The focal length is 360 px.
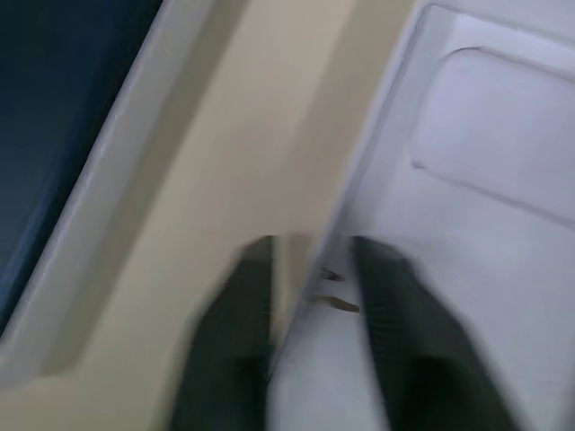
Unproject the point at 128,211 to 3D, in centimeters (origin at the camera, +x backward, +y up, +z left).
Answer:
(-11.3, 0.1, 4.9)

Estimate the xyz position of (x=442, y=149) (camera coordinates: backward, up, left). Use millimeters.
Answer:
(-102, 19, -46)

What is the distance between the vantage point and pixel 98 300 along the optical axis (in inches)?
4.29

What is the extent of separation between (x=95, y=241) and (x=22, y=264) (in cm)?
2.0

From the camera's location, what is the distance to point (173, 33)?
11.2cm

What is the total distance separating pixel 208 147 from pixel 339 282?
5.9 centimetres

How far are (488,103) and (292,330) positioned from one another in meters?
0.085

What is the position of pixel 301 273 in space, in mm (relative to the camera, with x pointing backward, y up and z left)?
(-96, -16, -5)

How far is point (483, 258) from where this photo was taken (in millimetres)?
99

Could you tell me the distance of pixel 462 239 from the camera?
0.329ft

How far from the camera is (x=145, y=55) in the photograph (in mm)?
107

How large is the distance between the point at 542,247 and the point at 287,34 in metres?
0.100

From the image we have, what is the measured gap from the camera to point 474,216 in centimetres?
10.0

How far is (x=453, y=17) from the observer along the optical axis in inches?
4.27

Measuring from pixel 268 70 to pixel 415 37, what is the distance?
48 mm

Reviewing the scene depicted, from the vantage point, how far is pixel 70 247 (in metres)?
0.104

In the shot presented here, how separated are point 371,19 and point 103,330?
0.131 metres

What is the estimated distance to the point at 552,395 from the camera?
9.1 cm
